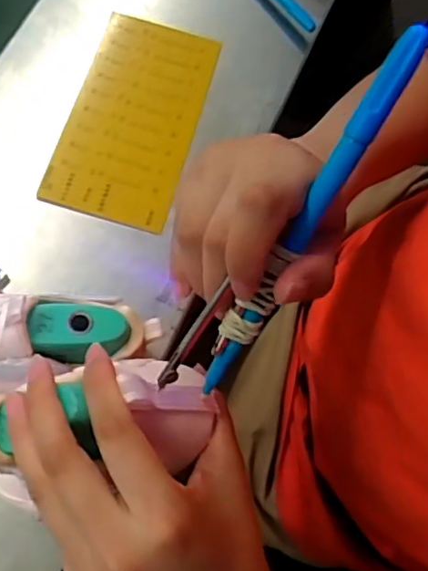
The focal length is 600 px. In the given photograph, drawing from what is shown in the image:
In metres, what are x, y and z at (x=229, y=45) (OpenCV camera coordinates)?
(0.014, -0.212, 0.535)

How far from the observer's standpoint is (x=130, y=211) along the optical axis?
1.535ft

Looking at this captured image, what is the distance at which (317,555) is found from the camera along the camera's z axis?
51.7 centimetres

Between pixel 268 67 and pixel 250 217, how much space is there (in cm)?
36.2

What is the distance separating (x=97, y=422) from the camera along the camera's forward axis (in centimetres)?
23.6

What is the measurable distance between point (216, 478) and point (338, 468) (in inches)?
8.18

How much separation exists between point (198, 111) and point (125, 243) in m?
0.14

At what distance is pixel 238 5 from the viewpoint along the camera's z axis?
555mm

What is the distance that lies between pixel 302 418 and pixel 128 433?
31.6 cm

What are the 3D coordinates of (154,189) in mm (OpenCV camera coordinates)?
(-48, -76, 476)

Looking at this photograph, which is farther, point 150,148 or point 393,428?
point 150,148

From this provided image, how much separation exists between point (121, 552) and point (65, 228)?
11.45 inches

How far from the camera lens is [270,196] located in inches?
8.34

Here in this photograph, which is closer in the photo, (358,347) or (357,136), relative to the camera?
(357,136)

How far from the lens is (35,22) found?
1.682 ft

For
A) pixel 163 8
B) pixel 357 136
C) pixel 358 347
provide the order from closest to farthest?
pixel 357 136
pixel 358 347
pixel 163 8

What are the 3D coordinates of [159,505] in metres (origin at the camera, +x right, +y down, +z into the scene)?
(-0.020, 0.083, 0.222)

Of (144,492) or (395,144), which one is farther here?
(395,144)

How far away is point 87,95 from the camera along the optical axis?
49.3 centimetres

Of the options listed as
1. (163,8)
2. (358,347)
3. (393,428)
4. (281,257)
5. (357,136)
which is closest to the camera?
(357,136)

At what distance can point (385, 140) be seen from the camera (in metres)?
0.45

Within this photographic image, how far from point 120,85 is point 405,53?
13.63 inches

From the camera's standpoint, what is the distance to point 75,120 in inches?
19.01
